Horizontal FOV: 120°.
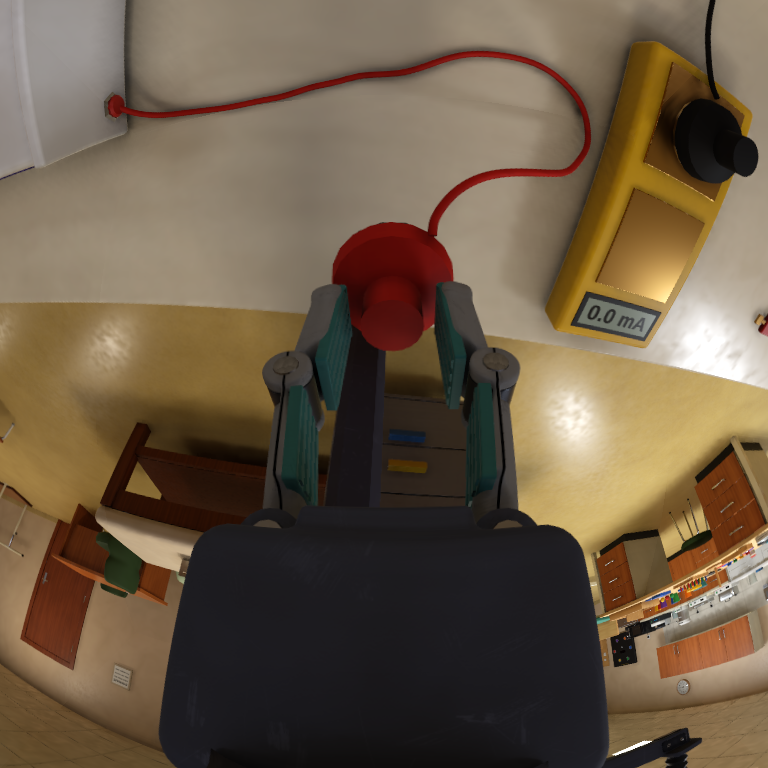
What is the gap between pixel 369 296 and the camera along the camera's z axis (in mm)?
137

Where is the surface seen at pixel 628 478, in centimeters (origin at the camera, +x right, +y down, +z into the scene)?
(177.8, 68.7, 220.5)

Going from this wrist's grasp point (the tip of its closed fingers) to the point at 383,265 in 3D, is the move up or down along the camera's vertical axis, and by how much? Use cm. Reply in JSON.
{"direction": "up", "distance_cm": 2.7}

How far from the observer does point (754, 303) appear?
23.7 cm

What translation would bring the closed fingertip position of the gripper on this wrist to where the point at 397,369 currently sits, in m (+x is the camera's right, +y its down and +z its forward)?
(0.053, -0.040, 1.388)

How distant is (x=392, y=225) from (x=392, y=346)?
5.0 cm

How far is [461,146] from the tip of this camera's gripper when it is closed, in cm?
14.3

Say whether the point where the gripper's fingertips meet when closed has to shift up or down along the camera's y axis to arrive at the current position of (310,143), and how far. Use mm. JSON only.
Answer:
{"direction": "up", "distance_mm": 128}

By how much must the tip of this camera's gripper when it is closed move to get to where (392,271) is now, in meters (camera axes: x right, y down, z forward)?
(0.000, -0.024, 0.005)

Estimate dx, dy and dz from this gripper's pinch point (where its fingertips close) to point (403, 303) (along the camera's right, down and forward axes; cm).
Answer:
(0.4, -0.9, -0.6)

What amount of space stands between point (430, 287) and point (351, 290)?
3.3cm

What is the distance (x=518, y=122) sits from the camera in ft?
0.570

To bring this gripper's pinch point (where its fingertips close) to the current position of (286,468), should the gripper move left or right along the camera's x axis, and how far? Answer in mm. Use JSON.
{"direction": "left", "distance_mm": 25}

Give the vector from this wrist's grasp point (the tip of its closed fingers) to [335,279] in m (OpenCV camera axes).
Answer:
(-0.024, -0.024, 0.016)

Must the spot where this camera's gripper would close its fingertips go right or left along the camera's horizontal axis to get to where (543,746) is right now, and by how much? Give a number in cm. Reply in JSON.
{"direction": "right", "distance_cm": 1.8}

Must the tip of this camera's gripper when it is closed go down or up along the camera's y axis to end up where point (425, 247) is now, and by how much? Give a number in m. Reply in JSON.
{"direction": "up", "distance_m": 0.034}

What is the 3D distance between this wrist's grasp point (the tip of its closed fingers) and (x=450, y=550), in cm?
9.4

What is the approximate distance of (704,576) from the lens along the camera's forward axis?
6.579 ft

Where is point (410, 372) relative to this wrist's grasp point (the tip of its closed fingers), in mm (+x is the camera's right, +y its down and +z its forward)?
(108, -28, 1398)

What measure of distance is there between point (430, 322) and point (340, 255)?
50mm
